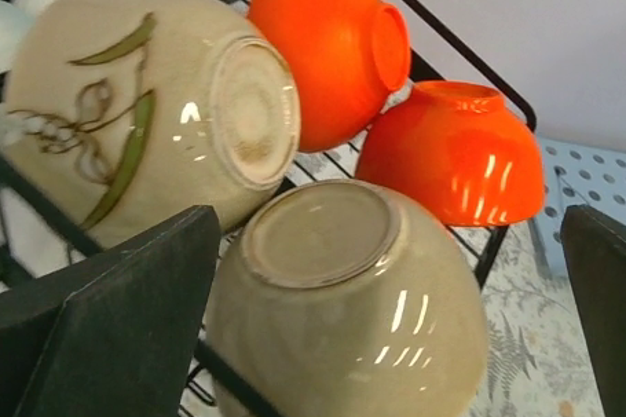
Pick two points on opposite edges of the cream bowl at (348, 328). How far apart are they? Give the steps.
Physical span ~ 10.2 cm
Edges: (253, 216), (460, 414)
Apparent span = sqrt((460 - 253)**2 + (414 - 216)**2) = 286 px
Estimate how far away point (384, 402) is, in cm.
19.0
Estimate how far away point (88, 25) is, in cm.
19.4
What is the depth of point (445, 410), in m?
0.20
